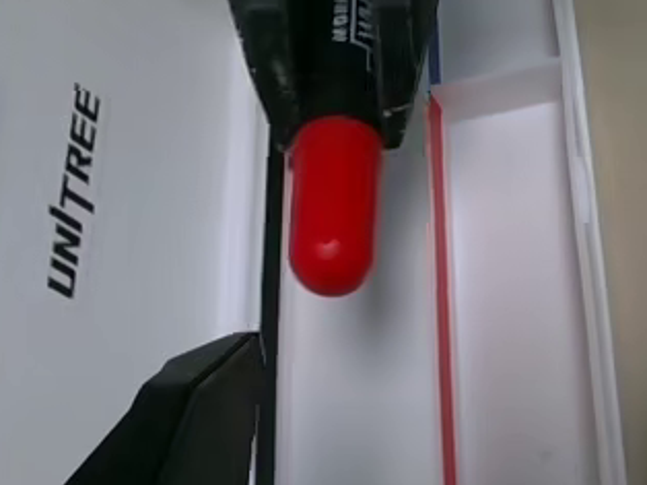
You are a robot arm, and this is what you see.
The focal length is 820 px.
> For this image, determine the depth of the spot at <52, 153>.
Roughly 19.7 centimetres.
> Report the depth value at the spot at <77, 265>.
19.2 centimetres.
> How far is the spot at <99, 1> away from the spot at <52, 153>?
About 4.6 centimetres, straight-line.
